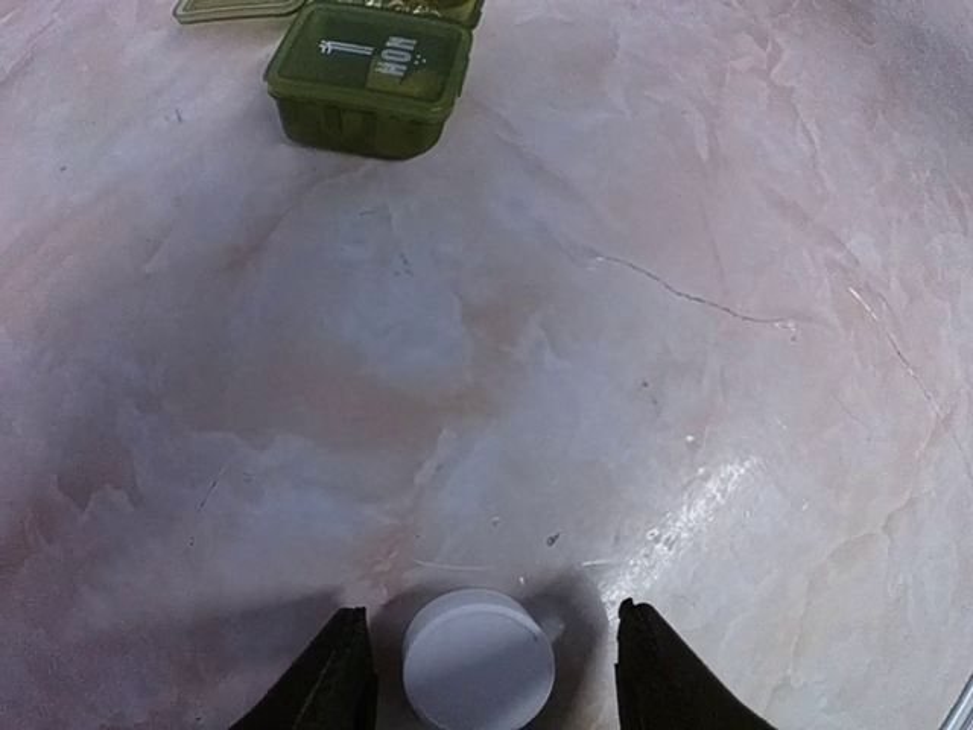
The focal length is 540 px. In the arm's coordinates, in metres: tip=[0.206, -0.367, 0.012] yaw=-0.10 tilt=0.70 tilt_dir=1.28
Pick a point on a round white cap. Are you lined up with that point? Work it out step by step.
Round white cap: at (479, 662)
Where the gripper would land if lowered vertically: (494, 631)
Gap right in the picture ≈ -0.005 m
Gap up in the picture ≈ -0.003 m
Picture right, in the arm's axes = (cos(yaw), sin(yaw)) = (cos(-0.10), sin(-0.10)) = (0.995, -0.100)
Picture up, in the arm's axes = (-sin(yaw), cos(yaw)) = (0.100, 0.995)
Move = gap right × picture right + gap up × picture up = -0.005 × (0.995, -0.100) + (-0.003) × (0.100, 0.995) = (-0.005, -0.002) m
Target = tip + move = (0.206, -0.367) + (-0.005, -0.002) = (0.201, -0.369) m
Length of the move = √((-0.005)² + (-0.002)²) = 0.005 m
Lined up (within 0.02 m)? 0.005 < 0.02, so yes
